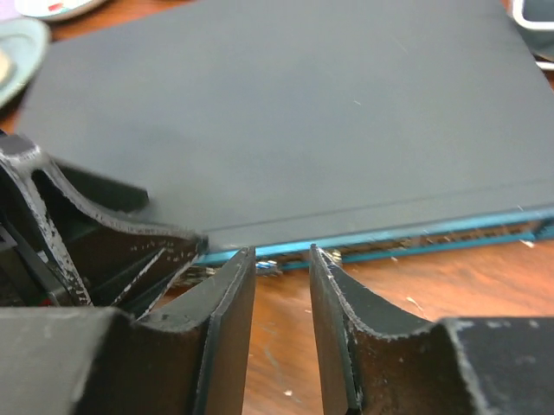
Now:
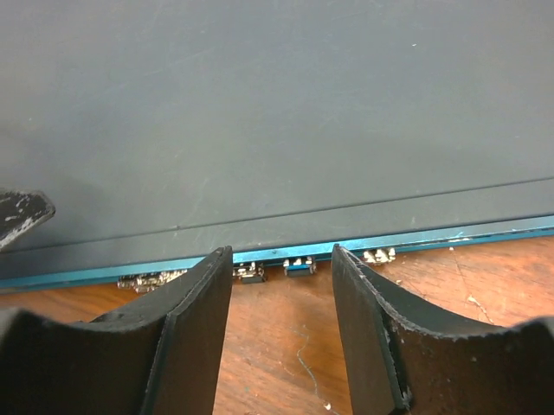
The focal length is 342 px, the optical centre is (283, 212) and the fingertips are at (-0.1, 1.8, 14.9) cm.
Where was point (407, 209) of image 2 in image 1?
[347, 217]
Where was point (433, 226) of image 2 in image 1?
[365, 230]
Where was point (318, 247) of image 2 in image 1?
[283, 248]
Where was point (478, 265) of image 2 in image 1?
[415, 271]
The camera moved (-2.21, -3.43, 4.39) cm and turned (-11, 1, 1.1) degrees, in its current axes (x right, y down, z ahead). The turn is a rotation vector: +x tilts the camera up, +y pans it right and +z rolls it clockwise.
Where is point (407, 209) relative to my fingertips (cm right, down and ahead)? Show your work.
Match in image 1: (347, 217)
Lens distortion: small
With the camera's turn undone = (347, 217) rotated by (11, -1, -1.1) degrees = (341, 150)
Parallax in x = 341 - 407 = -66 px
Pixels from centre = 341 - 283 = 58 px
Depth = (focal length * move right - pixels from centre * move ahead) / parallax = (342 * (-2.21) - 58 * 4.39) / (-66) = (-755.82 - 254.62) / (-66) = -1010.44 / (-66) = 15.3 cm
Right of the camera = (x - centre x) * depth / focal length = (407 - 283) * 15.3 / 342 = 5.5 cm
Down from the camera = (y - centre y) * depth / focal length = (209 - 212) * 15.3 / 342 = -0.1 cm
Offset = (right, down, depth) - fingertips = (5.5, -0.1, 15.3) - (-0.1, 1.8, 14.9) = (5.6, -1.9, 0.4) cm
Is that point where the fingertips would close? no
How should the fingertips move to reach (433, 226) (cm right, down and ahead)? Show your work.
Match in image 1: (365, 230)
Lens distortion: small
With the camera's turn undone = (365, 230) rotated by (11, -1, -1.1) degrees = (359, 163)
Parallax in x = 359 - 433 = -74 px
Pixels from centre = 359 - 283 = 76 px
Depth = (focal length * move right - pixels from centre * move ahead) / parallax = (342 * (-2.21) - 76 * 4.39) / (-74) = (-755.82 - 333.64) / (-74) = -1089.46 / (-74) = 14.7 cm
Right of the camera = (x - centre x) * depth / focal length = (433 - 283) * 14.7 / 342 = 6.4 cm
Down from the camera = (y - centre y) * depth / focal length = (226 - 212) * 14.7 / 342 = 0.6 cm
Offset = (right, down, depth) - fingertips = (6.4, 0.6, 14.7) - (-0.1, 1.8, 14.9) = (6.5, -1.2, -0.2) cm
Is that point where the fingertips would close? no
